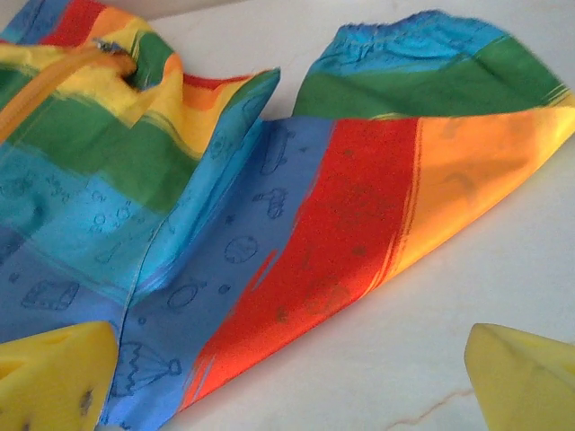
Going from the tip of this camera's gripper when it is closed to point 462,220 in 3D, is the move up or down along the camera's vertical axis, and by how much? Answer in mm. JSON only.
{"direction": "up", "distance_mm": 31}

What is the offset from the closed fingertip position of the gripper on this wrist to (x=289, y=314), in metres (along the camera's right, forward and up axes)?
(0.000, 0.056, -0.009)

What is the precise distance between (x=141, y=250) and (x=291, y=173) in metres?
0.092

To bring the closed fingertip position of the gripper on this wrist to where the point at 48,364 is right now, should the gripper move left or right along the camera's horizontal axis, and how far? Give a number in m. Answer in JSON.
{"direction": "left", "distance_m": 0.049}

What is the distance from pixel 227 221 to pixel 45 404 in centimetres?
13.0

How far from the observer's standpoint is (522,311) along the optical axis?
0.143 metres

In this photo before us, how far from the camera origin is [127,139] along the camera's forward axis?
0.230m

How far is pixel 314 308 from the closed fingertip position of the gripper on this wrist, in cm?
5.8

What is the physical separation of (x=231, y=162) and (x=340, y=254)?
8.5 cm

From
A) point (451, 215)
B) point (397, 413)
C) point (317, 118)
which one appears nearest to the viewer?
point (397, 413)

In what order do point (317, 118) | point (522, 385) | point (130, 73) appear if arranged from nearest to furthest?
point (522, 385), point (317, 118), point (130, 73)

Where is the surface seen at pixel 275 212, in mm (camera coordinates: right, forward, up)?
(-6, 190, 2)

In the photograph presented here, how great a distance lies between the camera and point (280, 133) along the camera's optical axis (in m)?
0.227

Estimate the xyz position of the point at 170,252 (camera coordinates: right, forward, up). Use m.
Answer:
(-0.058, 0.177, -0.019)

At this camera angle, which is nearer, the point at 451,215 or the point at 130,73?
the point at 451,215

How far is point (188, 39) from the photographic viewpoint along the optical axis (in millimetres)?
371

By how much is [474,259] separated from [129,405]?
0.160 metres

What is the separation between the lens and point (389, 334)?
15.0cm

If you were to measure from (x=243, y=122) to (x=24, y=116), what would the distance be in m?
0.171

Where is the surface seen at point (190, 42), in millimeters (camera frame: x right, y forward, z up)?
(-100, 365, 180)

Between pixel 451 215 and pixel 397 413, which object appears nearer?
pixel 397 413

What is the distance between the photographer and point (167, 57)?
0.302 meters

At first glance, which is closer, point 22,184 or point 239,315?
point 239,315

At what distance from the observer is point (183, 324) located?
15.5cm

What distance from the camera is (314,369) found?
14.8 cm

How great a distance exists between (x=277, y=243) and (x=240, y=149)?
0.067m

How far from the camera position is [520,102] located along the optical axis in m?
0.198
